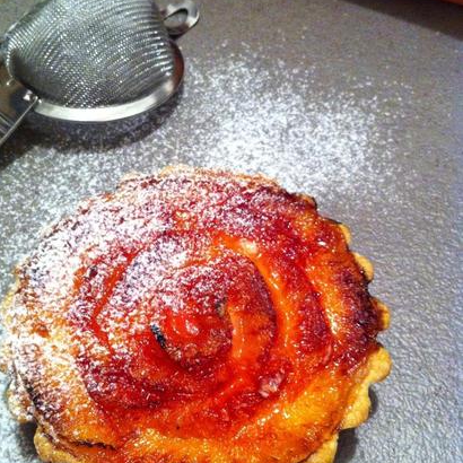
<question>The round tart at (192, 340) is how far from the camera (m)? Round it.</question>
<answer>0.32 m</answer>
